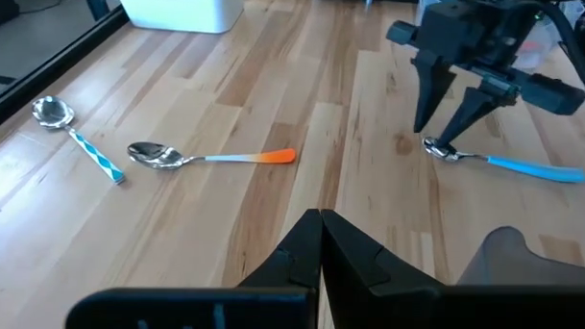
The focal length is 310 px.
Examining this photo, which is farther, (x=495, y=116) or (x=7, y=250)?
(x=495, y=116)

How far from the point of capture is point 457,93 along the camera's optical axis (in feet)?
1.343

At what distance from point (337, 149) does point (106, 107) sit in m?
0.293

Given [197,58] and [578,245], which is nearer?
[578,245]

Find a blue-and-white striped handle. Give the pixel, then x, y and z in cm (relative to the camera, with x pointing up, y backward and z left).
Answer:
(78, 139), at (2.8, -34.6, 24.0)

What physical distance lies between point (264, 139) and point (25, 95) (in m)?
0.323

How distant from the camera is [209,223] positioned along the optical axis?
0.918 feet

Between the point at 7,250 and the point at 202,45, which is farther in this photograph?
the point at 202,45

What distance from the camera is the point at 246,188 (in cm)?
30.7

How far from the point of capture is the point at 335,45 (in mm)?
493

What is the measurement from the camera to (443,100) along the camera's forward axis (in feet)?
1.312

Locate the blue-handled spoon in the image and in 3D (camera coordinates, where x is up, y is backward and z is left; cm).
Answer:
(492, 163), at (0.2, -32.7, -21.2)

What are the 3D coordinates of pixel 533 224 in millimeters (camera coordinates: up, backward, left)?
(-55, -278, -219)

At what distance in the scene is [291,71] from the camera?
445 mm

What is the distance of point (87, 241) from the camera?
0.876ft

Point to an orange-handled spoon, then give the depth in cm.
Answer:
(209, 157), 33.1 cm

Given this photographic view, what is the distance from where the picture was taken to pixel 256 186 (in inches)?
12.13

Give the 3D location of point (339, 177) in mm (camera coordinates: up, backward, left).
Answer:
(-13, -316, -48)

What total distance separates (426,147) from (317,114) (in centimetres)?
13.1
